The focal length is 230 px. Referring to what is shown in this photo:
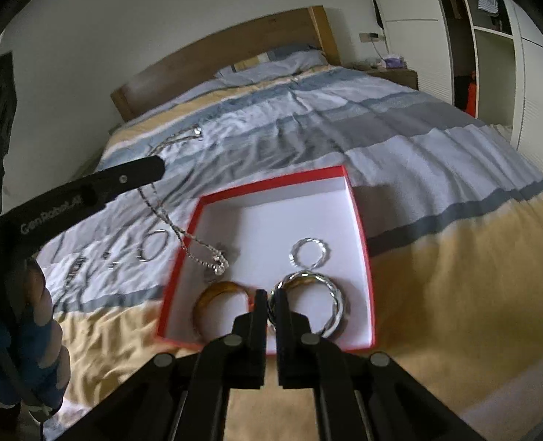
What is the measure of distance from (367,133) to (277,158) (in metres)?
0.18

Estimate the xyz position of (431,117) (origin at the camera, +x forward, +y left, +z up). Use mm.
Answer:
(353, -336, 226)

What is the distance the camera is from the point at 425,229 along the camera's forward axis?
0.20 meters

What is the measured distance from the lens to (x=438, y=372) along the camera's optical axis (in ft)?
0.36

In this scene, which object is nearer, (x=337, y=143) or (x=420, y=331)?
(x=420, y=331)

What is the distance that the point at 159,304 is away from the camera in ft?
0.80

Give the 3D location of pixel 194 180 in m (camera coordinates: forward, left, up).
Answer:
(0.454, 0.163, 0.085)

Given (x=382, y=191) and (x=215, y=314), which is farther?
(x=382, y=191)

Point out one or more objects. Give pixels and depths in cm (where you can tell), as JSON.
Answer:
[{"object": "silver chain", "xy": [186, 239]}, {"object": "silver twisted bangle", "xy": [337, 305]}, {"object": "red box", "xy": [274, 180], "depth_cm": 28.7}, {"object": "small twisted ring", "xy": [308, 252]}]

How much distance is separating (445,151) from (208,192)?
41.2 cm

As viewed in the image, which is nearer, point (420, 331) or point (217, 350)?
point (217, 350)

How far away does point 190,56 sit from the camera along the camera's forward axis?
51.30 inches

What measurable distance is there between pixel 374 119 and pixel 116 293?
0.58 metres

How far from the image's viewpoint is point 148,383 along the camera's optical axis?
5.0 centimetres

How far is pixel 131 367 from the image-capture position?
18.9 centimetres

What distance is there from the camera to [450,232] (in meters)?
0.18

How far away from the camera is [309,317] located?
0.19m
